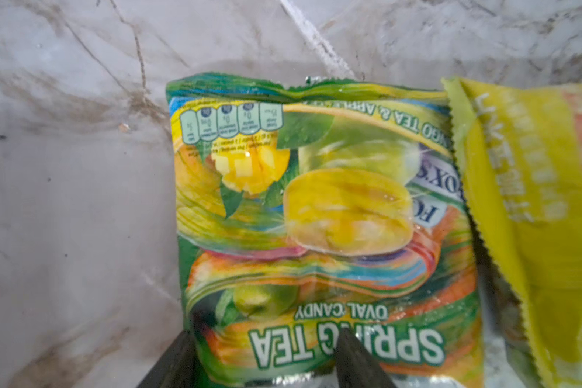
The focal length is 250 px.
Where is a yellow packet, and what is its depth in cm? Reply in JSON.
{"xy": [540, 141], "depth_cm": 8.4}
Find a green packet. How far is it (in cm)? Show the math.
Position in the image: (324, 226)
Opposite edges: (179, 259), (471, 238)
Apparent size = √((471 - 179)² + (259 - 238)²) = 293 px
Physical size ≈ 10.6 cm
Depth = focal length × physical size / apparent size = 250 × 10.6 / 293 = 9.0 cm
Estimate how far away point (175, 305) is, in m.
0.116
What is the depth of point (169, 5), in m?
0.132
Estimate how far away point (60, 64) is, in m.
0.126
